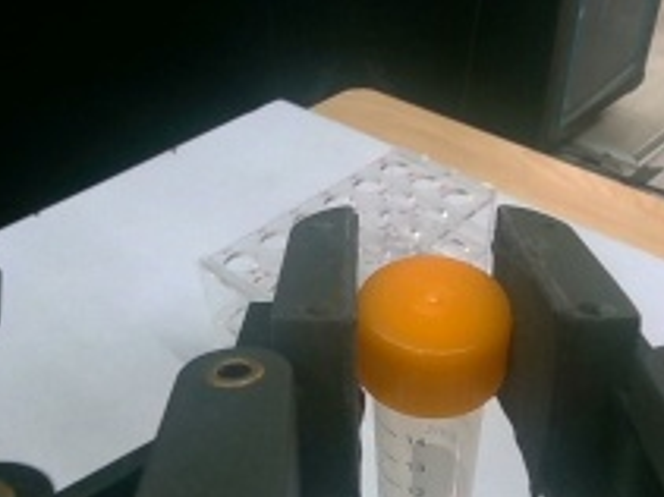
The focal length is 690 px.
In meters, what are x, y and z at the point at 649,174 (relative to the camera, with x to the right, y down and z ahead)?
(0.852, -0.199, 1.785)

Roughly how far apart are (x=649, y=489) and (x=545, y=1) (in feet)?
5.110

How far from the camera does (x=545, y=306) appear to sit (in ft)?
0.243

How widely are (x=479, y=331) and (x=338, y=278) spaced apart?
0.023 metres

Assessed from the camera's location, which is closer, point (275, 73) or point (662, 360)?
point (662, 360)

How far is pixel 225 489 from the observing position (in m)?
0.054

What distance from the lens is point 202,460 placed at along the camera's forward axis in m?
0.057

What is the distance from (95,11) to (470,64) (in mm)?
771

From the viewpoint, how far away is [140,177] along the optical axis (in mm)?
567

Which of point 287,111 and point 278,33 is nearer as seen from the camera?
point 287,111

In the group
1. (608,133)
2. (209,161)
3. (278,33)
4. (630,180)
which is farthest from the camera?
(608,133)

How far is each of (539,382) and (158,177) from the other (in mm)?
515

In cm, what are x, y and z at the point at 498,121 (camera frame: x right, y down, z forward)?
(39.9, -30.3, 161.9)

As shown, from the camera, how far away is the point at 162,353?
40.8cm

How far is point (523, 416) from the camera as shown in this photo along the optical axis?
0.085 m

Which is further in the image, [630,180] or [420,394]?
[630,180]

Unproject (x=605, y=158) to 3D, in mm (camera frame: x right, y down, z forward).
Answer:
(755, -247, 1846)

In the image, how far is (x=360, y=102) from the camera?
0.696 metres

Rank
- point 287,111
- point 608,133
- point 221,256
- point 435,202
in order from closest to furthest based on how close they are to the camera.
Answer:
point 221,256 < point 435,202 < point 287,111 < point 608,133

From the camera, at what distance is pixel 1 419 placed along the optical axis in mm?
375

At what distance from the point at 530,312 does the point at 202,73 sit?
1.267 metres

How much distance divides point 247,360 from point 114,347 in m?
0.366

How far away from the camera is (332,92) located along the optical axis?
1.607 metres
